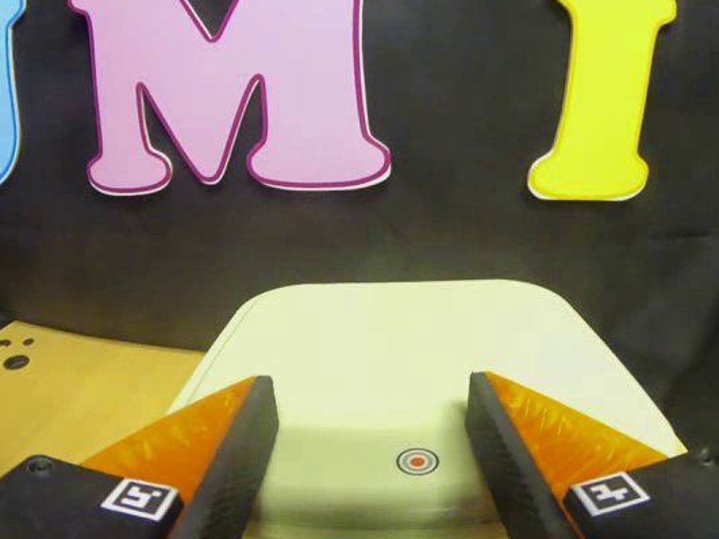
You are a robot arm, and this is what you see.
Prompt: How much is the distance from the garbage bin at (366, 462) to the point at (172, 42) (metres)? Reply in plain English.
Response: It comes to 0.431 metres.

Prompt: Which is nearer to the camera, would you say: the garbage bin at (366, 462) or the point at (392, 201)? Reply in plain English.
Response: Going with the garbage bin at (366, 462).

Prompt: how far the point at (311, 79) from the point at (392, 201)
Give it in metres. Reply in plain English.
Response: My estimate is 0.166 metres.

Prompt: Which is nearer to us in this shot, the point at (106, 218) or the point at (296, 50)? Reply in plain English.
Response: That's the point at (296, 50).

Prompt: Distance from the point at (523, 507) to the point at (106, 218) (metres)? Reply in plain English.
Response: 0.540 metres

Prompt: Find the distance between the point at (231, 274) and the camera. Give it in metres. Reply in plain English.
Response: 0.518 metres, roughly.

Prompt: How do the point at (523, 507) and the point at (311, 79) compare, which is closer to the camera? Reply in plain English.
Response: The point at (523, 507), by the look of it.

